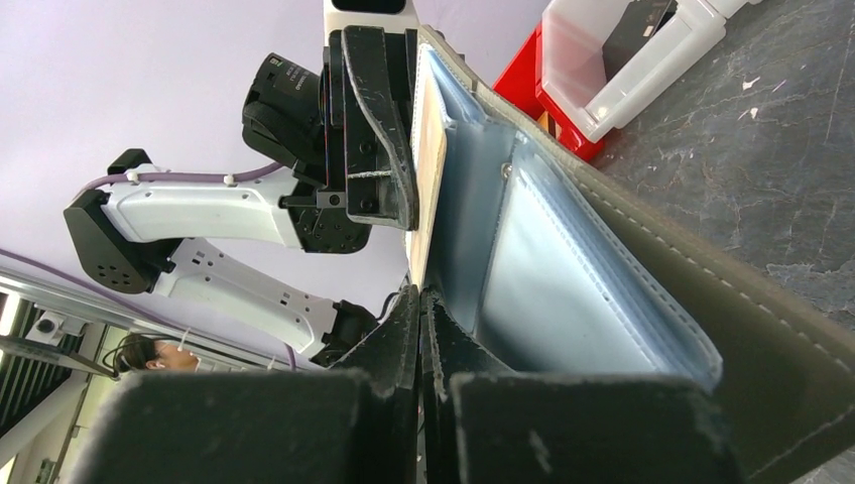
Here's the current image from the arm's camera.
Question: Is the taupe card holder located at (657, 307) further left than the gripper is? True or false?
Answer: False

